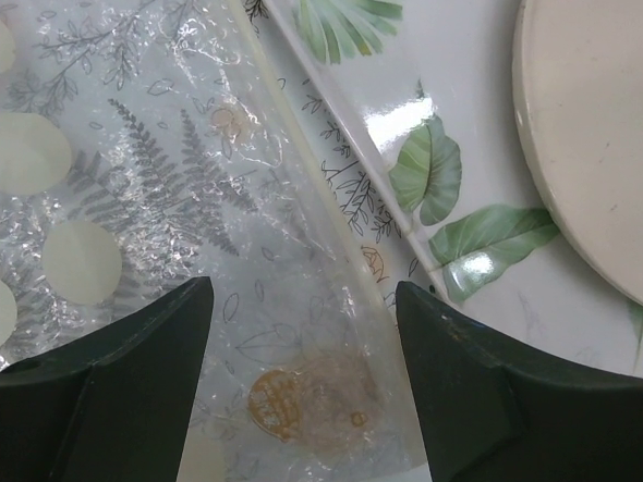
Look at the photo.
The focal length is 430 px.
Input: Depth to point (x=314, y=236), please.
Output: Around 0.175 m
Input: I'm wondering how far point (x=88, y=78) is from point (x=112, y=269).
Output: Around 0.075 m
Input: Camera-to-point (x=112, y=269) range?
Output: Around 0.165 m
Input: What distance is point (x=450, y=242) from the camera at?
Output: Around 0.177 m
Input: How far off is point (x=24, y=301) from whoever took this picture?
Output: Around 0.161 m
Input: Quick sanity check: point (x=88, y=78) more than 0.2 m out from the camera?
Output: No
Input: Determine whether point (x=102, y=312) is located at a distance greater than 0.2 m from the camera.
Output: No
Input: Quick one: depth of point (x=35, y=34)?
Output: Around 0.159 m
